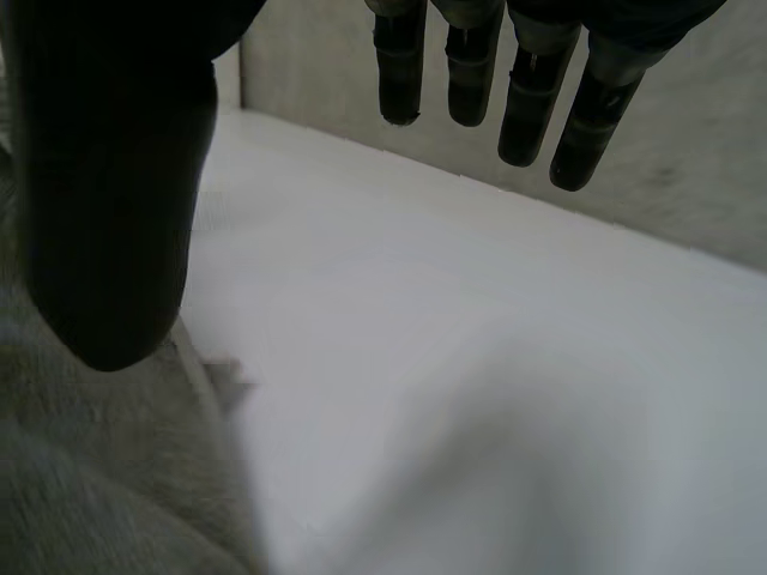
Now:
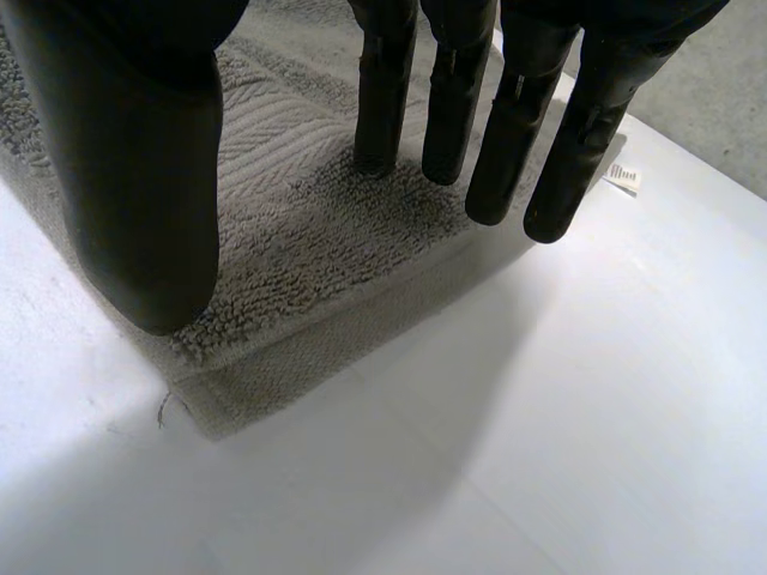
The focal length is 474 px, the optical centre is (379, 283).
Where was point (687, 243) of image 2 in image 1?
out of view
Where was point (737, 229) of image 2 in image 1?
out of view
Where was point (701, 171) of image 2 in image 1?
out of view
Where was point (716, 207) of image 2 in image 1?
out of view
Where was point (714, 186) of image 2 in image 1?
out of view
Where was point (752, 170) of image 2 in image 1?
out of view
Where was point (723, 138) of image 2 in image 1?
out of view
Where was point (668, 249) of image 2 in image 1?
out of view
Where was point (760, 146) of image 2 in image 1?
out of view
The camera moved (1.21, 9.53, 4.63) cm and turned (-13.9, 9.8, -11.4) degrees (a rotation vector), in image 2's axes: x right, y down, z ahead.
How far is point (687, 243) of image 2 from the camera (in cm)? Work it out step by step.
In image 1: out of view, so can't triangulate
Depth by eye ≈ 38.3 cm
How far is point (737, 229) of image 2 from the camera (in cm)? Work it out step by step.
In image 1: out of view, so can't triangulate
Depth by eye ≈ 42.5 cm
